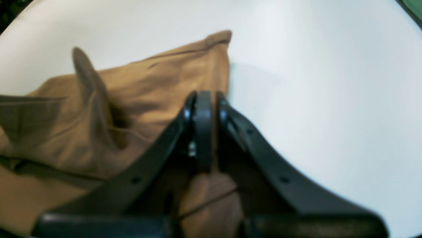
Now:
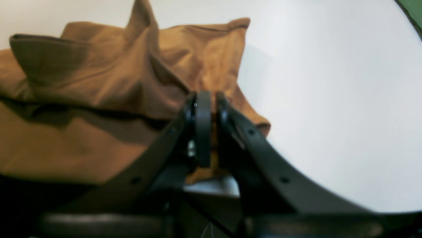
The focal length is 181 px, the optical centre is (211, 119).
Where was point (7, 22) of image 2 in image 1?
[7, 88]
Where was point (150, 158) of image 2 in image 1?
on the gripper
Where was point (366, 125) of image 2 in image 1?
[339, 126]
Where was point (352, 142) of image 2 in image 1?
[321, 152]
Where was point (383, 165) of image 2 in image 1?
[364, 176]
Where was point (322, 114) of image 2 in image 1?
[283, 122]
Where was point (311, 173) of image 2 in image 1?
hidden
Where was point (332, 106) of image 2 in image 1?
[295, 110]
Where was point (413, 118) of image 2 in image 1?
[402, 107]
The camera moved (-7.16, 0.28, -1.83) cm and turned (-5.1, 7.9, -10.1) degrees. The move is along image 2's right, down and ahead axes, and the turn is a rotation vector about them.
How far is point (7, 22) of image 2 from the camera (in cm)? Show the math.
Same point in image 1: (7, 88)
Lens distortion: too large to triangulate
Depth by eye ≈ 28.2 cm
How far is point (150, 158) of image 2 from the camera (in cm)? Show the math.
Same point in image 1: it moves with the camera, so can't triangulate
Depth by eye ≈ 6.8 cm
